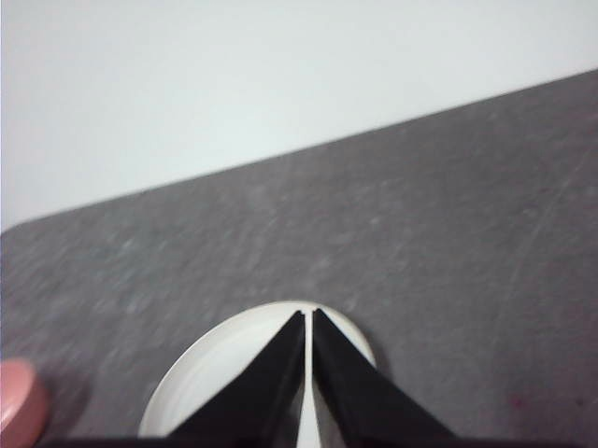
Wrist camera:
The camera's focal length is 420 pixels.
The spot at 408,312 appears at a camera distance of 0.39 m.
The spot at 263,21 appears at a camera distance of 0.67 m.
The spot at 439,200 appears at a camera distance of 0.52 m.
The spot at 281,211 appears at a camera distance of 0.62 m.
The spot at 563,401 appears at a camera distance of 0.29 m.
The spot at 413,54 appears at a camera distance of 0.68 m.
